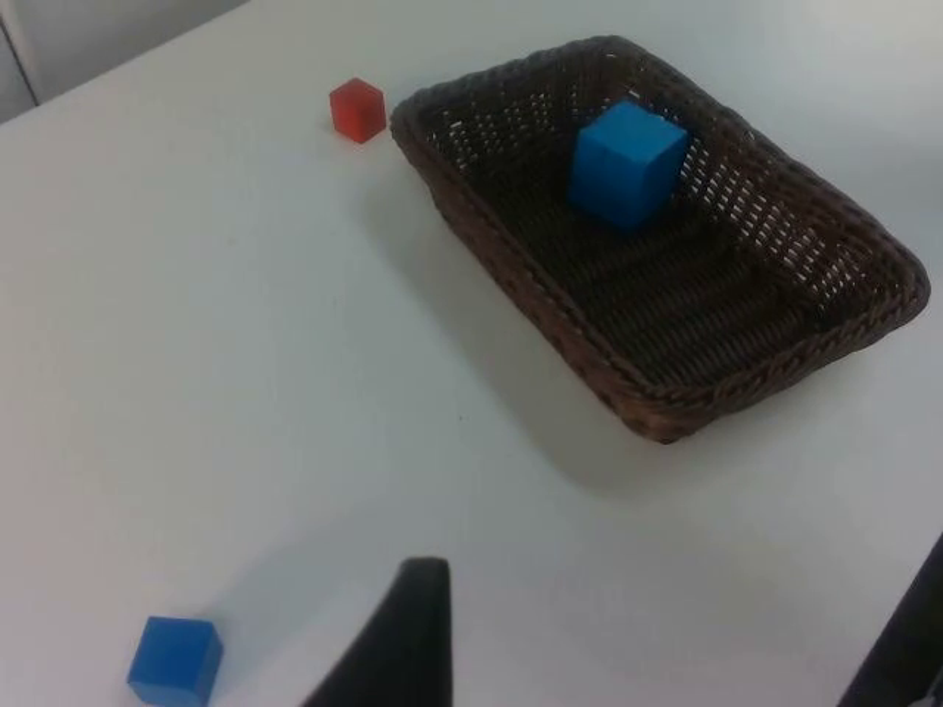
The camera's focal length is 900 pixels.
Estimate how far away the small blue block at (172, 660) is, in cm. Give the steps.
Actual size ≈ 3.5 cm
Edges: (137, 650), (216, 674)
Size in the image = √((216 − 137)² + (674 − 650)²) = 83 px
Distance from the camera = focal length × actual size ÷ size in the image = 900 × 3.5 ÷ 83 = 38.0 cm
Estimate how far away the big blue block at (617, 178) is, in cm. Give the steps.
Actual size ≈ 7.0 cm
Edges: (598, 217), (650, 113)
Size in the image = √((650 − 598)² + (217 − 113)²) = 116 px
Distance from the camera = focal length × actual size ÷ size in the image = 900 × 7.0 ÷ 116 = 54.3 cm
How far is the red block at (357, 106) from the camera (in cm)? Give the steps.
Actual size ≈ 4.3 cm
Edges: (353, 80), (363, 141)
Size in the image = √((363 − 353)² + (141 − 80)²) = 62 px
Distance from the camera = focal length × actual size ÷ size in the image = 900 × 4.3 ÷ 62 = 62.4 cm
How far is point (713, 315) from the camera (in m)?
0.527
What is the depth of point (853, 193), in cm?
61.3
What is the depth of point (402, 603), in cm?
9.5
